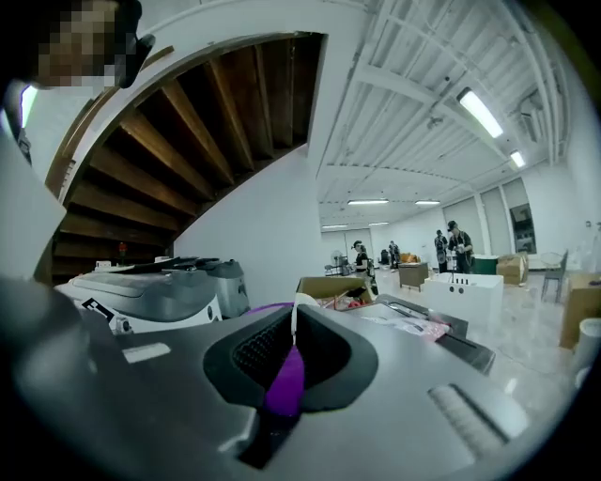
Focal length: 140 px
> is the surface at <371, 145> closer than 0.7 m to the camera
nope
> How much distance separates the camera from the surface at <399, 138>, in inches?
63.3
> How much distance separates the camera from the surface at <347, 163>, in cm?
232.8
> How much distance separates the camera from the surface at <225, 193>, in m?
1.455
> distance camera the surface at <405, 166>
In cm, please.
233.3
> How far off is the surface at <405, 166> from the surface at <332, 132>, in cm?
208.7
